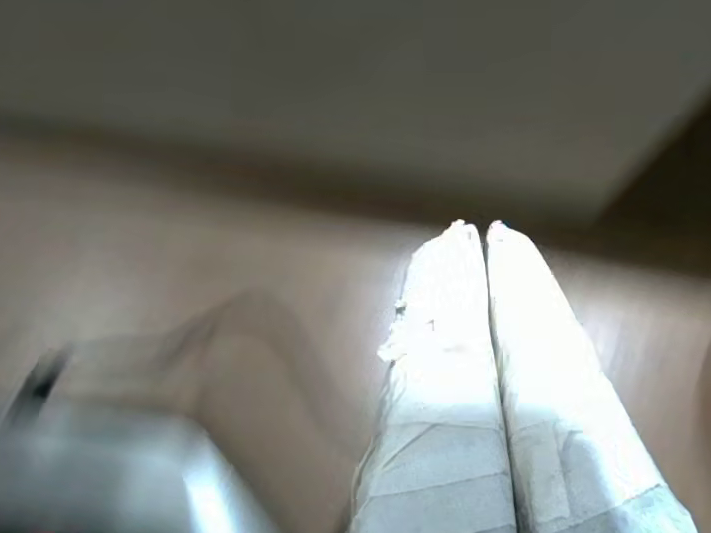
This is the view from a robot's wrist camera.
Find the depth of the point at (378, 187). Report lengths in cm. 93.2
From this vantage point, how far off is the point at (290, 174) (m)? 0.949
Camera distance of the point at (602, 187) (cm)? 73.9
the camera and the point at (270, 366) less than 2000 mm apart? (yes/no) Yes
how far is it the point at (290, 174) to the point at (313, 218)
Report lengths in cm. 7.5
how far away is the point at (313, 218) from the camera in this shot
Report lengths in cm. 93.0
